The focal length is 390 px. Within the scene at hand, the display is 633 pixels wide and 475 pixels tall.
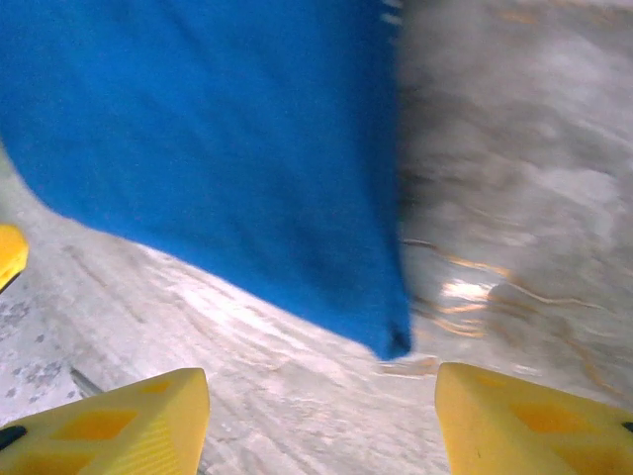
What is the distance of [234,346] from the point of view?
0.649 ft

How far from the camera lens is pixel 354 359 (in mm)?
139

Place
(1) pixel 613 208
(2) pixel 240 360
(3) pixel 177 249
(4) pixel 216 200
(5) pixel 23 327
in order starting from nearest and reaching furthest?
(1) pixel 613 208 → (4) pixel 216 200 → (3) pixel 177 249 → (2) pixel 240 360 → (5) pixel 23 327

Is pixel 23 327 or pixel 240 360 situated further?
pixel 23 327

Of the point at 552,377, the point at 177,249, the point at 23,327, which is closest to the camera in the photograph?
the point at 552,377

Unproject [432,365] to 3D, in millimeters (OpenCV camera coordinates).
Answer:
(35, 38, 116)

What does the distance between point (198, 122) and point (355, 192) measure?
5.6 centimetres

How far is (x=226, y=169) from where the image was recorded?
0.12m

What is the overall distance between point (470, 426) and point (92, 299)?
36.0cm

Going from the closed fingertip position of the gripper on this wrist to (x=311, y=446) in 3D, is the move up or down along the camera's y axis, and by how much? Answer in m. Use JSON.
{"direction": "down", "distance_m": 0.067}

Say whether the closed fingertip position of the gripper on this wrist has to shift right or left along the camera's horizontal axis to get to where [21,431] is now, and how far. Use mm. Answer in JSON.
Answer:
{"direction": "left", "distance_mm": 50}

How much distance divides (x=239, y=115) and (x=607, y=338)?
0.340ft

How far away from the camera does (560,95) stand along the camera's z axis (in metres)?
0.07

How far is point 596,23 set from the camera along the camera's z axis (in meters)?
0.06

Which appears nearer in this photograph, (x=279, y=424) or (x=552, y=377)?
(x=552, y=377)

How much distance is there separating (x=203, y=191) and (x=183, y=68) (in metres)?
0.04

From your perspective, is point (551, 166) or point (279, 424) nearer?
point (551, 166)

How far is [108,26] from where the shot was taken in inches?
4.94

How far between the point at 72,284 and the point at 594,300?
1.372 feet

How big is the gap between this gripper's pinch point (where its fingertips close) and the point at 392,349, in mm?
33

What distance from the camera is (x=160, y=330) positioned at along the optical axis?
0.855ft

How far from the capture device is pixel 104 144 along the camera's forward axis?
0.15 meters

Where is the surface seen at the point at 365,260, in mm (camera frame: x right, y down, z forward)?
(13, 6, 106)

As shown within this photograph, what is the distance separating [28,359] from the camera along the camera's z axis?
611 millimetres

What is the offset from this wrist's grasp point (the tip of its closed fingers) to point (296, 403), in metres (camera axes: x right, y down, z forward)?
(-0.011, 0.042, 0.086)

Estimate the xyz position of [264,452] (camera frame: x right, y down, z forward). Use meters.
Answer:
(-0.032, 0.129, 0.230)
